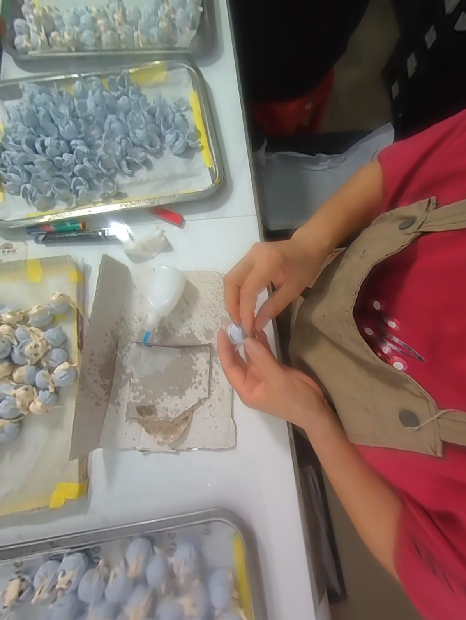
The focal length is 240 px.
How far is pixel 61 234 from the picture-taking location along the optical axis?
0.35 meters

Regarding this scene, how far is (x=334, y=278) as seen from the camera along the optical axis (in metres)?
0.27

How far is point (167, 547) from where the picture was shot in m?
0.28

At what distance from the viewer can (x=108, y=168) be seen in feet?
1.20

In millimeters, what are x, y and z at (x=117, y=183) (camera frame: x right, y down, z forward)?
(-176, -194, 372)

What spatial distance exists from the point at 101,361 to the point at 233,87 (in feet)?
1.62

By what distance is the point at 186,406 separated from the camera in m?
0.31

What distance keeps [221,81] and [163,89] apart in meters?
0.10

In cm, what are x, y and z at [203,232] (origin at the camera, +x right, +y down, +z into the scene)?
(-4.5, -12.1, 37.6)

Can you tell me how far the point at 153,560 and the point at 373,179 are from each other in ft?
1.71

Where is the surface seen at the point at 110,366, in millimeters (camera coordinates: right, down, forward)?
(-156, 72, 311)

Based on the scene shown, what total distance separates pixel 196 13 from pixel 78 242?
464mm

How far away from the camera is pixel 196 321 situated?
0.34 meters

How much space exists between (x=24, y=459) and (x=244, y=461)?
0.876 feet

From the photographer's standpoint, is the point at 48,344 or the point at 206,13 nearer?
the point at 48,344

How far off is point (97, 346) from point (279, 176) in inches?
29.63

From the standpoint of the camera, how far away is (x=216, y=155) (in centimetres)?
37.1

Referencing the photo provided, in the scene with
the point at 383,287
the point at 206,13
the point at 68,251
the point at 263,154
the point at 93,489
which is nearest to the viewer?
the point at 383,287

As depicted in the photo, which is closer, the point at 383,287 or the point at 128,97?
the point at 383,287

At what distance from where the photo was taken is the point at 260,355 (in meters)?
0.25

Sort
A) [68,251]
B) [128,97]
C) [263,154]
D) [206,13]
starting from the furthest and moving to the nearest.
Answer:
1. [263,154]
2. [206,13]
3. [128,97]
4. [68,251]

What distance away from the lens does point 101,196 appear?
0.36 meters
